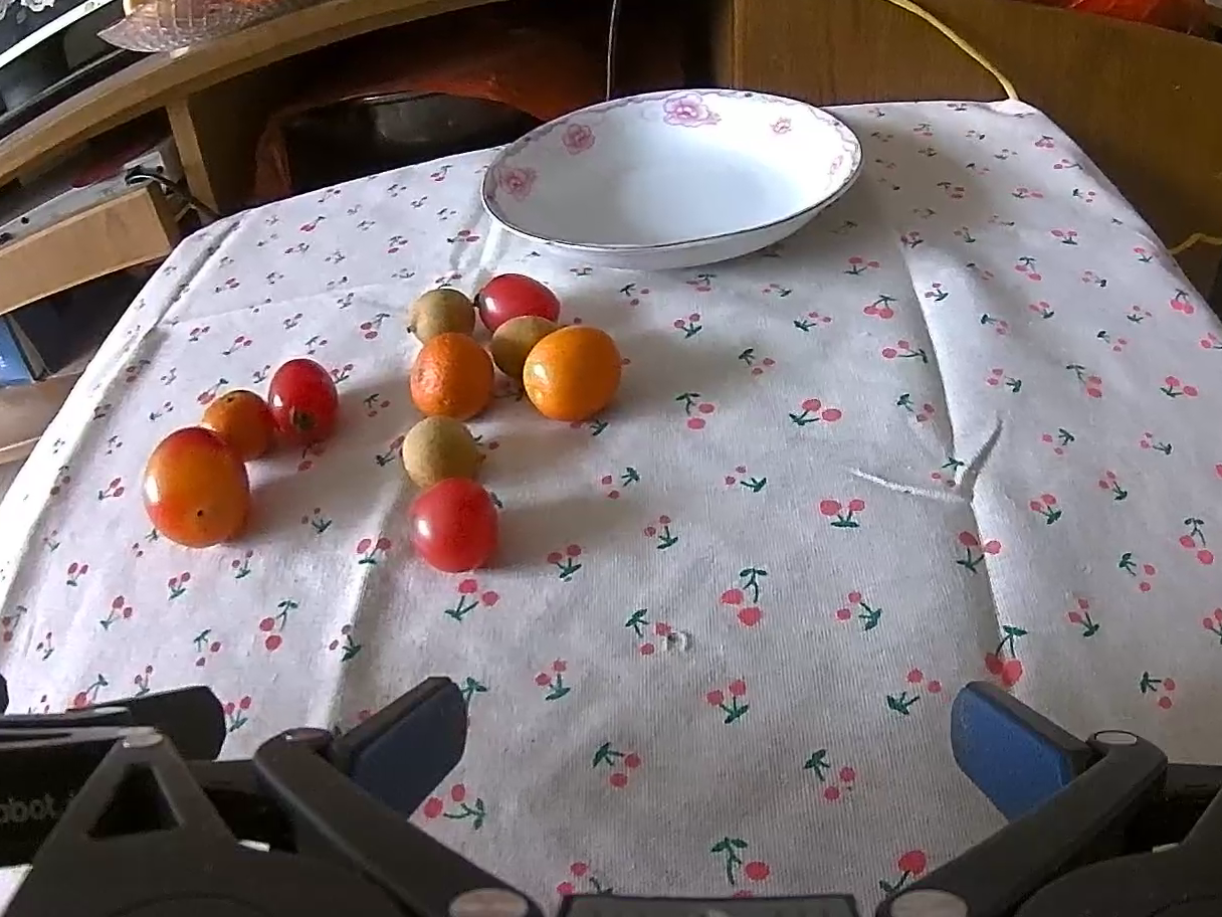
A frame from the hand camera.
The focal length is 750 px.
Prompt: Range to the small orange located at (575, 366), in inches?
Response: 10.0 in

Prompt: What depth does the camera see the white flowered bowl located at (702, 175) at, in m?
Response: 0.376 m

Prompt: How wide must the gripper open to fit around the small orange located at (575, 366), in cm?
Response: 3.6 cm

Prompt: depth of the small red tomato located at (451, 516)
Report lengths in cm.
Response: 21.8 cm

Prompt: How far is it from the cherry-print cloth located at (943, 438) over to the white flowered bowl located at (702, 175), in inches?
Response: 8.5 in

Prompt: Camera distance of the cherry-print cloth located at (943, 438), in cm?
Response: 25.0 cm

